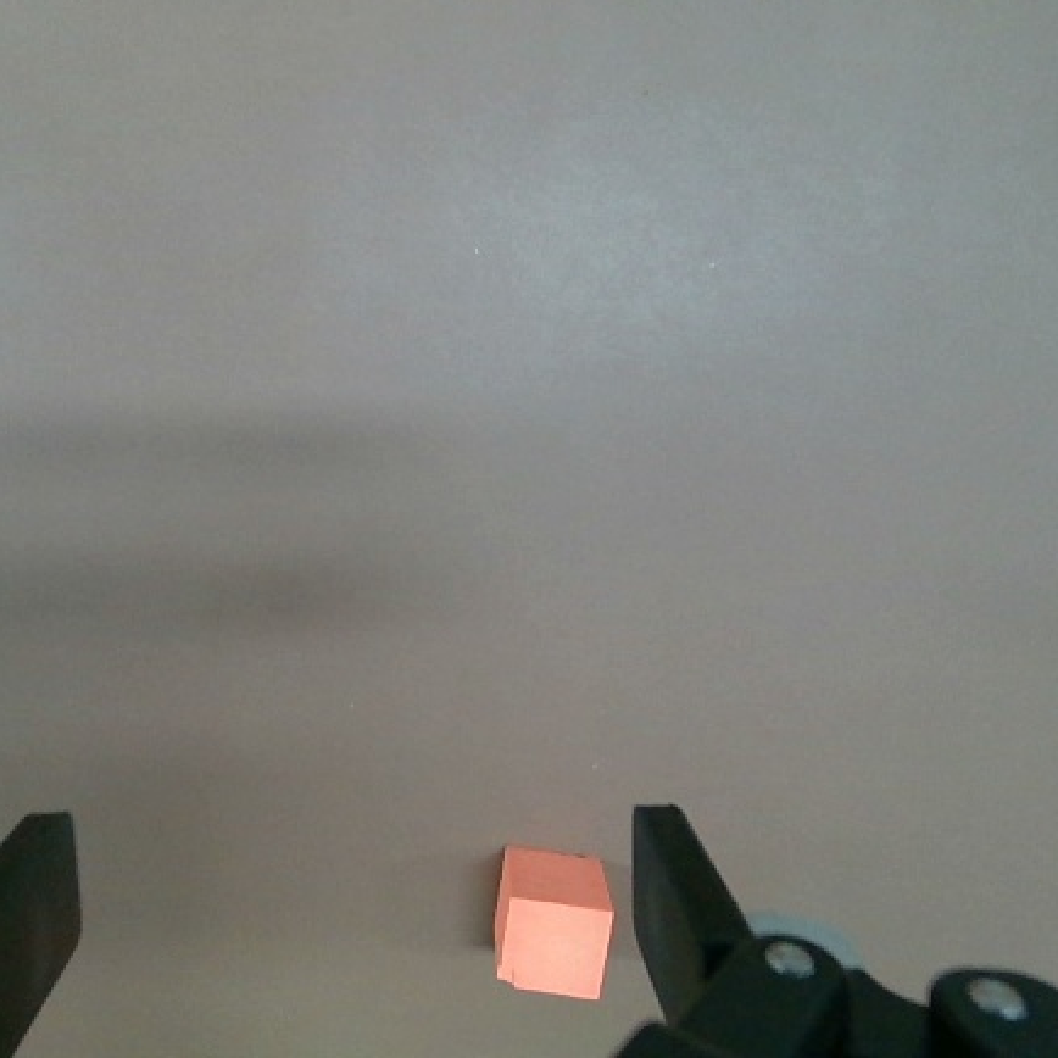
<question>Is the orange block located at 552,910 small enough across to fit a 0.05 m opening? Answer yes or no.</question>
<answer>no</answer>
